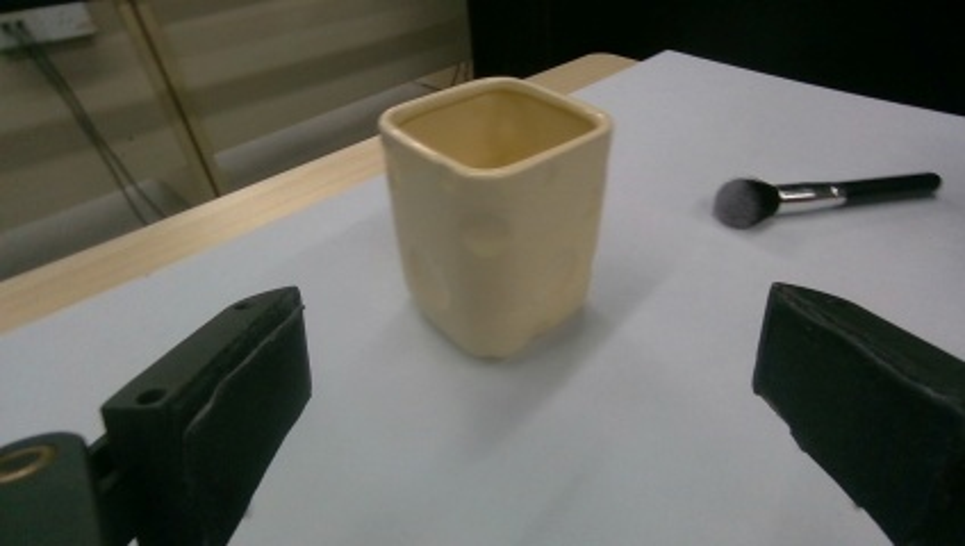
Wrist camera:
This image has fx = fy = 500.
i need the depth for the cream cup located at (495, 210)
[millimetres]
183
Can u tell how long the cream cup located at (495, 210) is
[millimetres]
133
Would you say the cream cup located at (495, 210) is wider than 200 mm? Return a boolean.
False
